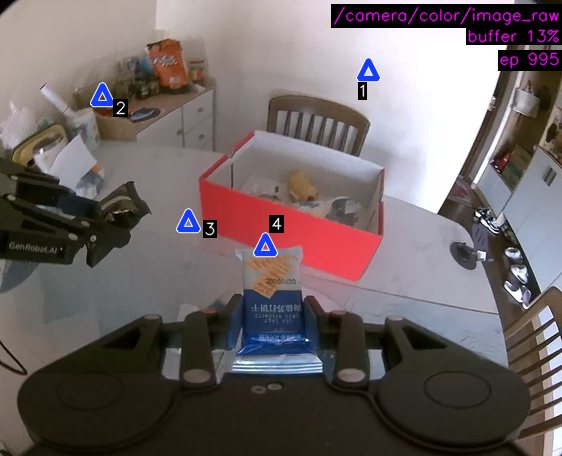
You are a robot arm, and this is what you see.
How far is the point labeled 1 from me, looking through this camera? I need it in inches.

The camera is 31.8 inches from the point labeled 1.

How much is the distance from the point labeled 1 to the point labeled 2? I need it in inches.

Estimated: 37.4 inches.

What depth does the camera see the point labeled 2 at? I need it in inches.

It's 23.5 inches away.

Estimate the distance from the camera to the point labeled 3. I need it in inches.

Estimated at 16.1 inches.

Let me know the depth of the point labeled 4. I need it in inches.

It's about 14.8 inches away.

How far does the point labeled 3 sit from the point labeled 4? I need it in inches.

Just about 5.5 inches.

